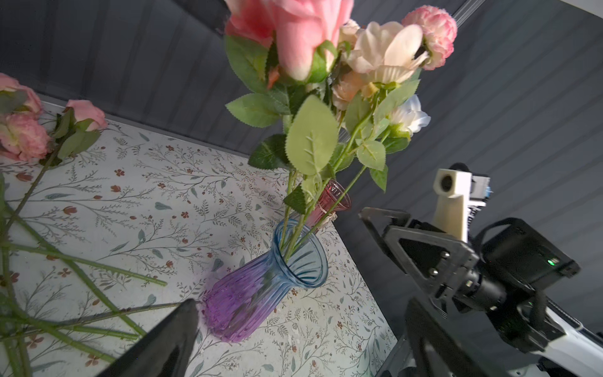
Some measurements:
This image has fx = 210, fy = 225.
- If the vase at (246, 295) tows the white rose at (382, 55) behind it, which way is the pair heading in the image, right or left?
- left
- Reading the image from its top edge downward, does the vase at (246, 295) come before the white rose at (382, 55)?
- no
- In the camera image, which one lacks the other on its right side: the green stem at (53, 254) or the vase at (246, 295)?
- the vase
- Rebuilding this photo as paper cutout layers, should the vase at (246, 295) be placed behind the white rose at (382, 55)?
- yes
- With image x growing to the right, if the target is the green stem at (53, 254) and the gripper is at the white rose at (382, 55), is the error (target x minus gripper x) positive or negative?
- negative
